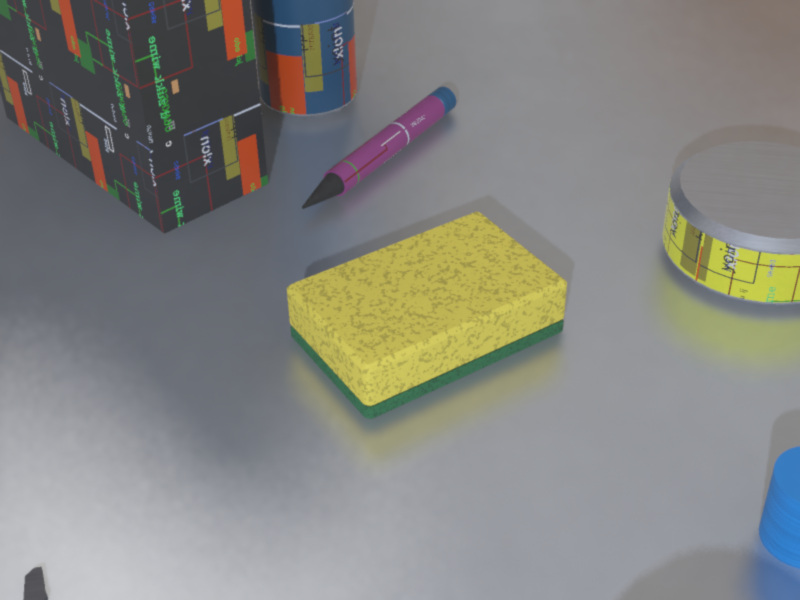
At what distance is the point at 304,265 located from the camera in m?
0.542

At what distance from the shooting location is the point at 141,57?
508 millimetres

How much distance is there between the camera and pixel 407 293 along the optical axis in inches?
18.95

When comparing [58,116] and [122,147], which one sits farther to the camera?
[58,116]

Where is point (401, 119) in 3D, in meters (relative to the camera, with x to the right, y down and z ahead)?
(0.001, -0.092, 0.615)

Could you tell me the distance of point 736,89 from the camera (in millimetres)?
662

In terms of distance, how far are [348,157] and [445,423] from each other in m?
0.177

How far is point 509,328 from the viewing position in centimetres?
48.1

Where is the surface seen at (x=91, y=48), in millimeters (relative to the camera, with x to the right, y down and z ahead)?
(-136, -111, 533)

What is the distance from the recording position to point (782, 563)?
0.406 metres

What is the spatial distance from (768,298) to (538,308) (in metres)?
0.102

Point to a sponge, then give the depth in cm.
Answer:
(425,312), 47.2 cm

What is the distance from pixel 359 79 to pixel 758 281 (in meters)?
0.272

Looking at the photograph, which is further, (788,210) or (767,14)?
(767,14)

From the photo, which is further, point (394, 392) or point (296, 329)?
point (296, 329)

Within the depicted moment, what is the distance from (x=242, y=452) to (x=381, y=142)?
20.7cm

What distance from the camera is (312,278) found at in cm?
49.0

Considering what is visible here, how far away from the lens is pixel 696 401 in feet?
1.538
